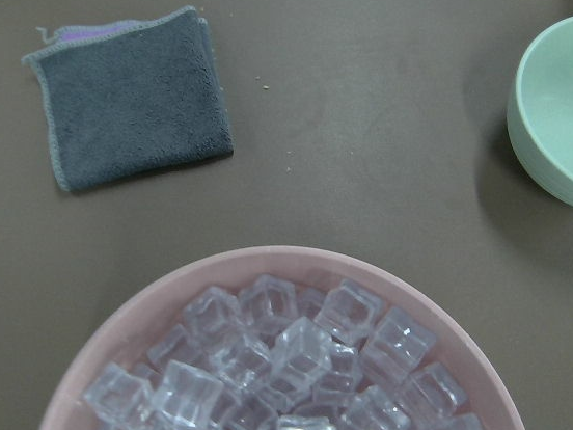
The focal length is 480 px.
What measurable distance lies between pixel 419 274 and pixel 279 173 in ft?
0.377

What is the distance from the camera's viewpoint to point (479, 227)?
32.2 cm

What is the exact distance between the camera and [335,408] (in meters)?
0.230

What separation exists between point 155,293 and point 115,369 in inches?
1.54

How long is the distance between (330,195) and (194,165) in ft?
0.319

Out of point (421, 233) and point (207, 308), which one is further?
point (421, 233)

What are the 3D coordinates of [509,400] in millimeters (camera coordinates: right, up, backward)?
(91, -76, -197)

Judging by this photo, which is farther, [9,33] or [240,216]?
[9,33]

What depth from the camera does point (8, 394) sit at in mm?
284

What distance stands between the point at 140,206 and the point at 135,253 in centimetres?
3.4

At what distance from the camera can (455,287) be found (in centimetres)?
30.9

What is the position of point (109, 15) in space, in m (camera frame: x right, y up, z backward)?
(-0.140, 0.158, -0.379)

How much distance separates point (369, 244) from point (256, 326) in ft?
0.375

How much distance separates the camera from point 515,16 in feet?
1.249

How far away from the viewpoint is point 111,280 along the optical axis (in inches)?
12.13

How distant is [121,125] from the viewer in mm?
335

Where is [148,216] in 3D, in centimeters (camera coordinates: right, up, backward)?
(-9.3, -0.1, -32.3)

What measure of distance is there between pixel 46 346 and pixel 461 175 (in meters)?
0.294

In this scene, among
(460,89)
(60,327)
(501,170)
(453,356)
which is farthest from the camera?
(460,89)

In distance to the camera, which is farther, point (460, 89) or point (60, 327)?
point (460, 89)

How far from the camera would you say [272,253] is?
0.712ft

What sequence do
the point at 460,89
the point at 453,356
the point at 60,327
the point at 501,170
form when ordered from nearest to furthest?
the point at 453,356 < the point at 60,327 < the point at 501,170 < the point at 460,89

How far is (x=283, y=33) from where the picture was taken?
0.374 metres
